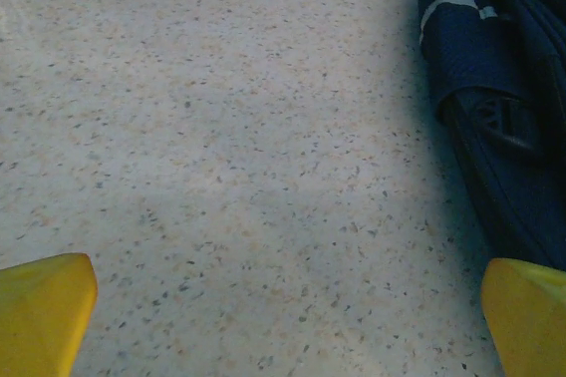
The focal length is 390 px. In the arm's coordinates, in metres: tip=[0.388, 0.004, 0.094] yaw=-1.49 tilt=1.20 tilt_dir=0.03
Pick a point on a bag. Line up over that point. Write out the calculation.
Bag: pixel (521, 98)
Where the gripper would land: (260, 357)
Error right in the picture: about 0.122 m
Error up in the picture: about 0.109 m
Picture right, in the arm's axes = (cos(yaw), sin(yaw)) = (cos(-1.49), sin(-1.49)) = (0.081, -0.997)
Picture up, in the arm's axes = (-sin(yaw), cos(yaw)) = (0.997, 0.081)
Move = error right * picture right + error up * picture up = 0.122 * (0.081, -0.997) + 0.109 * (0.997, 0.081) = (0.119, -0.113) m
Goal = tip + move = (0.388, 0.004) + (0.119, -0.113) = (0.507, -0.109) m
Distance to move = sqrt(0.119^2 + (-0.113)^2) = 0.164 m
Lined up already (within 0.02 m)? 0.164 >= 0.02, so no
